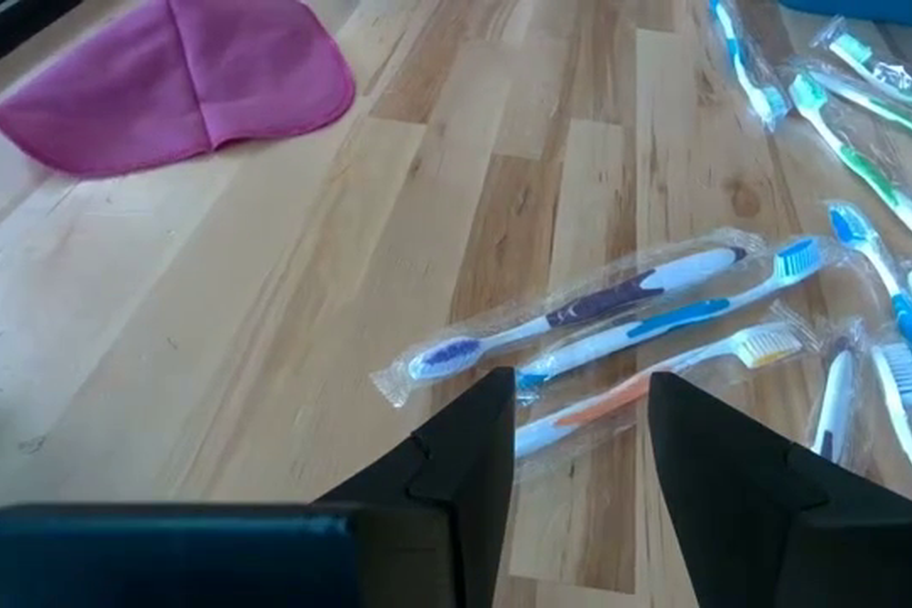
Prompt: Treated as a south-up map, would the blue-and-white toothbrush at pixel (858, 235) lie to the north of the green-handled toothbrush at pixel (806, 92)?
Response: Yes.

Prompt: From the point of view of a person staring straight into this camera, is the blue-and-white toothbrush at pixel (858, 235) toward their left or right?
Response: Left.

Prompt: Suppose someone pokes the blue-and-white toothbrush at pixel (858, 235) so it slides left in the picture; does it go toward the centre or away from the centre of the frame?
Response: Toward the centre.

